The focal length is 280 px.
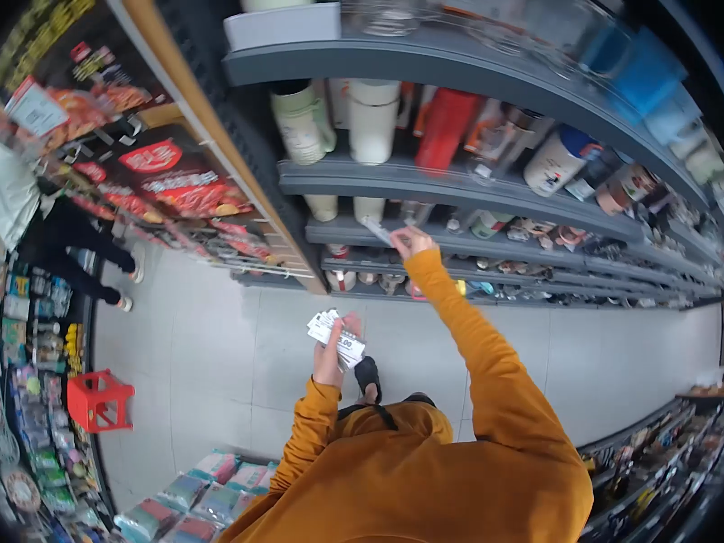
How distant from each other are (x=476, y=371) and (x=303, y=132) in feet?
1.518

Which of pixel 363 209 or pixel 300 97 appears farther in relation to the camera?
pixel 363 209

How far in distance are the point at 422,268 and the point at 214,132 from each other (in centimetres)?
40.8

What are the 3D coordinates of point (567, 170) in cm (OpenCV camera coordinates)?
(35.1, -17.2, 35.3)

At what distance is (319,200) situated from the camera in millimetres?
619

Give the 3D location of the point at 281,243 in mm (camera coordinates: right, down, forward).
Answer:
(-163, -57, 550)

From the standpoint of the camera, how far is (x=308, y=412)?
0.412 metres

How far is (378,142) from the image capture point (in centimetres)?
39.6

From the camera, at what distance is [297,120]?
33.4 cm

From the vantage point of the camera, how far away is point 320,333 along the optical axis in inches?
18.75

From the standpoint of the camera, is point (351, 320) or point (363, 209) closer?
point (351, 320)

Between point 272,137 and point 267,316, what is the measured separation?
4.096 ft

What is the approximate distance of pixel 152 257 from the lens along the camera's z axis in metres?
1.490

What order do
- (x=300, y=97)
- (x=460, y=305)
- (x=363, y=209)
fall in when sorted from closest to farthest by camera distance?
1. (x=300, y=97)
2. (x=460, y=305)
3. (x=363, y=209)

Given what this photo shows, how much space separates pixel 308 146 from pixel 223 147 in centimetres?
15.8

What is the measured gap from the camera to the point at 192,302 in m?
1.418

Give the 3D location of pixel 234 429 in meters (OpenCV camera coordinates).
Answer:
(-0.757, 0.946, 1.339)

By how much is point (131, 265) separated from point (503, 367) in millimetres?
2076

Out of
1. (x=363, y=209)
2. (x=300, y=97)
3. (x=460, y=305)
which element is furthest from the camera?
(x=363, y=209)

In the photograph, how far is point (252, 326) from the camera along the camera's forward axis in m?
1.472

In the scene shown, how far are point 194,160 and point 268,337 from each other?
1.357m

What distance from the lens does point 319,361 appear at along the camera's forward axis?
18.11 inches

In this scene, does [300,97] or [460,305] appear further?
[460,305]
